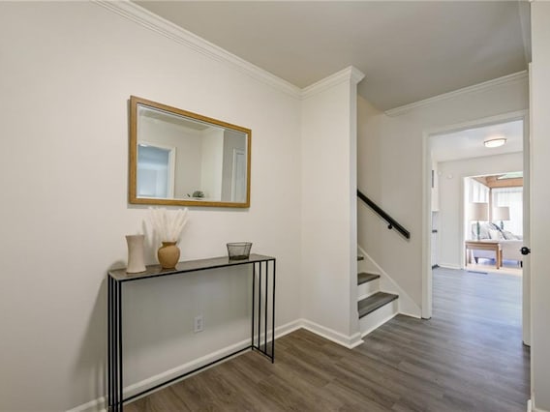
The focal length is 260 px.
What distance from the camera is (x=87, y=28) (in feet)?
4.80

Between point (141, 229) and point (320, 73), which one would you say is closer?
point (141, 229)

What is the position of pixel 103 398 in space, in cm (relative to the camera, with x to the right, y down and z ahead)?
(-98, 111, 147)

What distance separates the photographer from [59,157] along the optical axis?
4.48 ft

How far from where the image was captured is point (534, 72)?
4.50ft

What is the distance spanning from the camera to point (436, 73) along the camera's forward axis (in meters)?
2.40

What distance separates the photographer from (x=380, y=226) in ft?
10.9

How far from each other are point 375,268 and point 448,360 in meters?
1.36

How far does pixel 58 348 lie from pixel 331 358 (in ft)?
5.87

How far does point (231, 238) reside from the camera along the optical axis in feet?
6.88

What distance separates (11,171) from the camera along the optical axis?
125 centimetres

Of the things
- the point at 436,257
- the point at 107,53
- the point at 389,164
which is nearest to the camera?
the point at 107,53

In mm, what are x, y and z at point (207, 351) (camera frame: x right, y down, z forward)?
(-504, 1090, 1920)

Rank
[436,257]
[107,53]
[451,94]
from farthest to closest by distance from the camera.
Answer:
[436,257], [451,94], [107,53]

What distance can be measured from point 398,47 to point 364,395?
2.51 metres

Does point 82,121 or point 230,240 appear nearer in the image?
point 82,121

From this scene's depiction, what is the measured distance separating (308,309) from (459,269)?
15.7 ft

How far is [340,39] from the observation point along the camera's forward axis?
1.92 m

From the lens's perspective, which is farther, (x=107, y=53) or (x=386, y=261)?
(x=386, y=261)

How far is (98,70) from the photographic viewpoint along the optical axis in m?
1.49

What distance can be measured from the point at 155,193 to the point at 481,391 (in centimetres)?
246

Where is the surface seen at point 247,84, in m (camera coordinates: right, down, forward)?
(-0.24, -1.07, 2.25)

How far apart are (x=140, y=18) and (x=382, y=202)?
3022 mm
